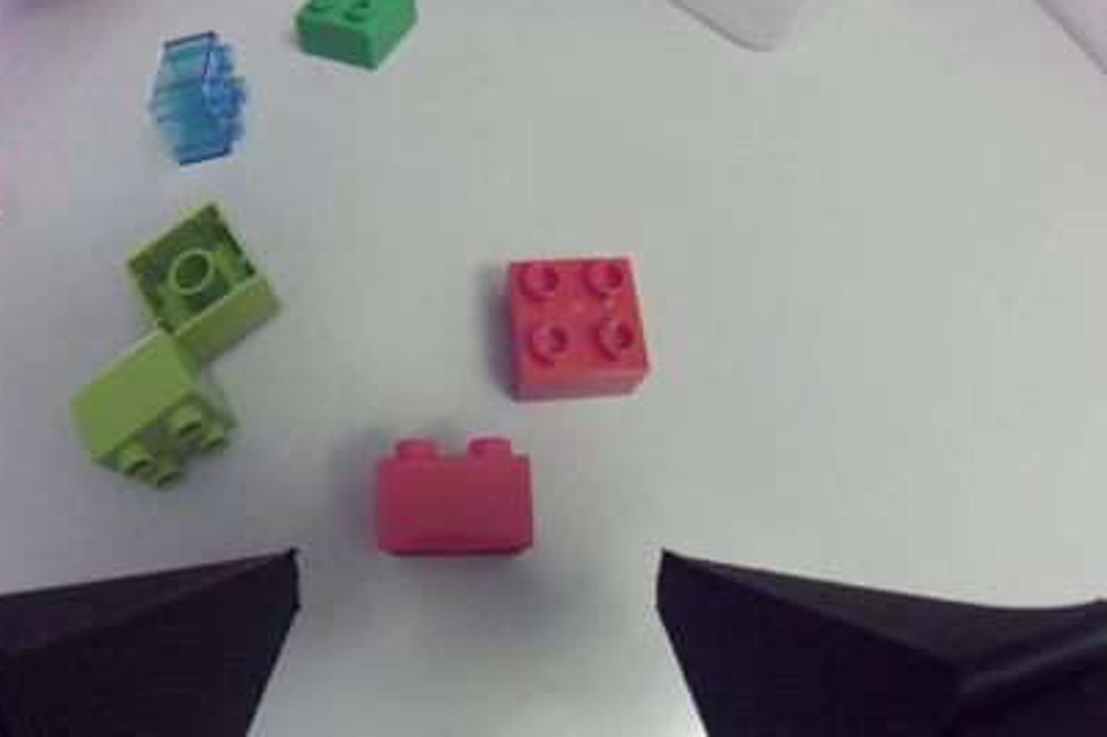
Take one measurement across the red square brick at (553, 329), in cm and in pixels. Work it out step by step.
Real size ≈ 3.4 cm
Opposite edges: (505, 332), (643, 324)
Size in the image = √((643 − 505)² + (332 − 324)²) = 138 px
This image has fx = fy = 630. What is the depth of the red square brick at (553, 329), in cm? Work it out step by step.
Distance = focal length × real size / size in the image = 630 × 3.4 / 138 = 15.5 cm
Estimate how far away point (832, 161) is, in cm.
19.2
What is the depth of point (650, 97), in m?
0.196
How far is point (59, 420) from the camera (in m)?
0.160
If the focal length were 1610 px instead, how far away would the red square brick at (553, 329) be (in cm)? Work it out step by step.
Distance = focal length × real size / size in the image = 1610 × 3.4 / 138 = 39.7 cm
